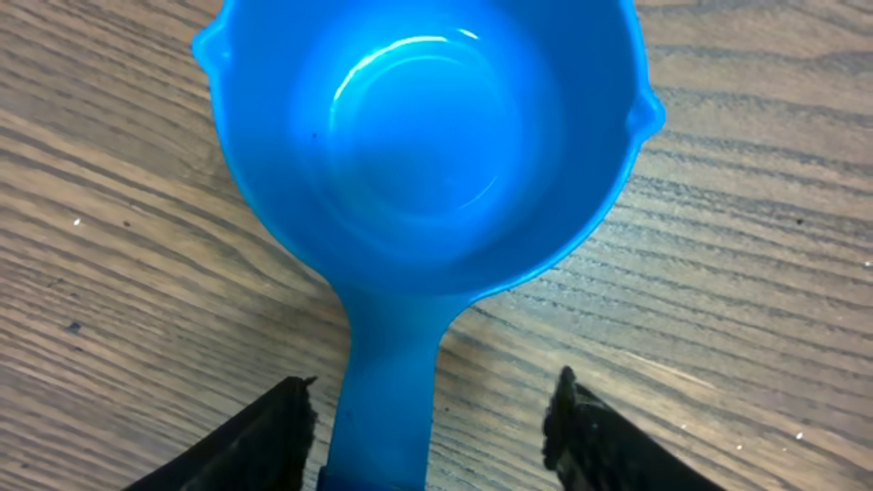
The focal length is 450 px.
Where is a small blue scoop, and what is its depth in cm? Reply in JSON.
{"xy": [434, 123], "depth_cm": 13.2}
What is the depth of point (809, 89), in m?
0.138
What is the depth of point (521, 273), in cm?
8.7
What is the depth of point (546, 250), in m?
0.090
